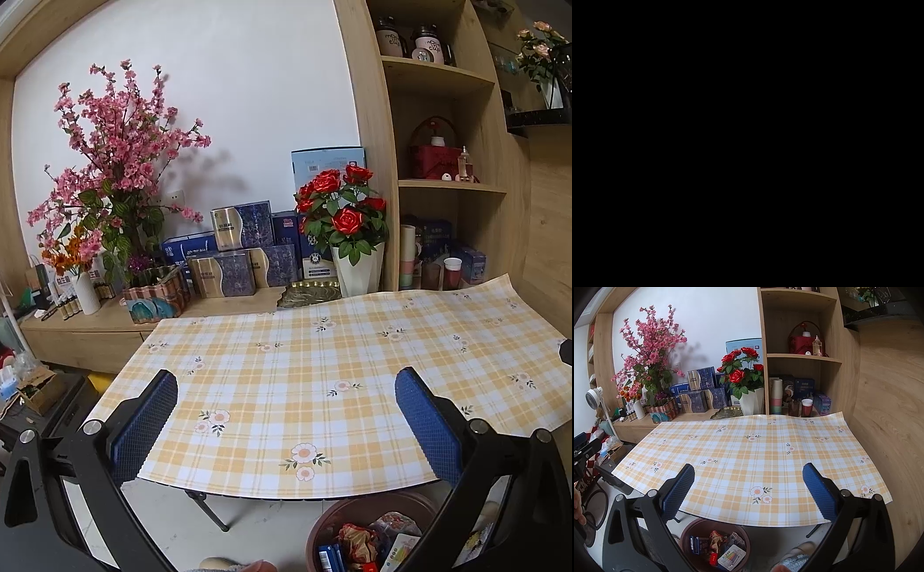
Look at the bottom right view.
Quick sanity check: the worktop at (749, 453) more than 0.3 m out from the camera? yes
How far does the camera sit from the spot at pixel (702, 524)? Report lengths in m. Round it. 0.42
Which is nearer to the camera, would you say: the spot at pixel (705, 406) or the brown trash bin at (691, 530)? brown trash bin at (691, 530)
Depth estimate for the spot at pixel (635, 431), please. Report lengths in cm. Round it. 103
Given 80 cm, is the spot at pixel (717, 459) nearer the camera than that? yes
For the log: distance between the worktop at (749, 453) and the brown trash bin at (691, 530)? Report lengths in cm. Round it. 40
